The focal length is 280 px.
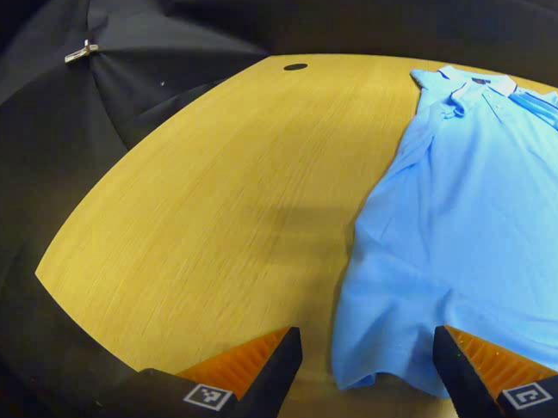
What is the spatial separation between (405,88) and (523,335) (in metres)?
0.426

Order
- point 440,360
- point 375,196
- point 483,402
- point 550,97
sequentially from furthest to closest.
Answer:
1. point 550,97
2. point 375,196
3. point 440,360
4. point 483,402

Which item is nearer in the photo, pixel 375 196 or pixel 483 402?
pixel 483 402

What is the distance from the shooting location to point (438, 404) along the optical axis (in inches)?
3.82

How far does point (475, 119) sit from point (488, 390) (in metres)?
0.353

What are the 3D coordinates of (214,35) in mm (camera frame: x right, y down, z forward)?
(-216, -490, 576)

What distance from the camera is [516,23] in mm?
281

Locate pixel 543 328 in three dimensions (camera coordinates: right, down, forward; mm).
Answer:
(154, 90, 97)

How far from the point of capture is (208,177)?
0.289 meters

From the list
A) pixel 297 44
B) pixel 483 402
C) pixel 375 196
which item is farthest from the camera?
pixel 297 44

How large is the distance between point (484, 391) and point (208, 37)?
2.688 ft

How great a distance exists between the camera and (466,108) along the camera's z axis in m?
0.288

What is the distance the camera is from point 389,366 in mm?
115

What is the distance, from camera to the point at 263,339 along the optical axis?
129mm

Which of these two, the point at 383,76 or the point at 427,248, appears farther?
the point at 383,76

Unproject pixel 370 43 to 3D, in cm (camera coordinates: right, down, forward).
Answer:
(17.3, -43.9, 51.5)

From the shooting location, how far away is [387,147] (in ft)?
0.878

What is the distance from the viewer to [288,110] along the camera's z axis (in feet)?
1.226

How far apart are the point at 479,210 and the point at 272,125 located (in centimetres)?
26.9

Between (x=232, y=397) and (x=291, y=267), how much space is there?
12.4cm

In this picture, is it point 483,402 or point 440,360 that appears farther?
point 440,360

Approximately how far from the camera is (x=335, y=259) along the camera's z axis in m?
0.187

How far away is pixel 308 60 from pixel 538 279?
64.2 cm
